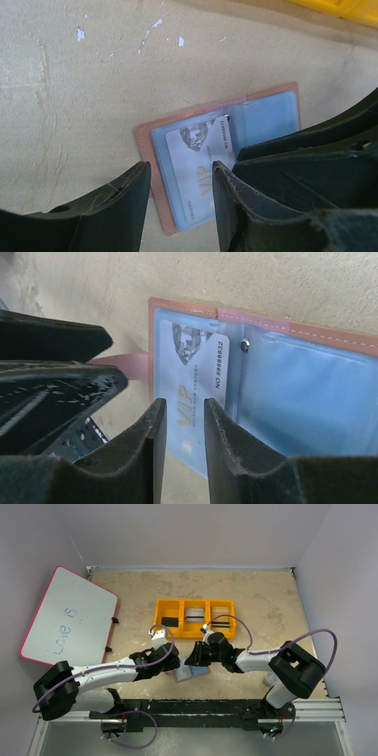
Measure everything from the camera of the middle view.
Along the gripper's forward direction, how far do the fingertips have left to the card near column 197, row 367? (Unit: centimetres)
Approximately 2.5 cm

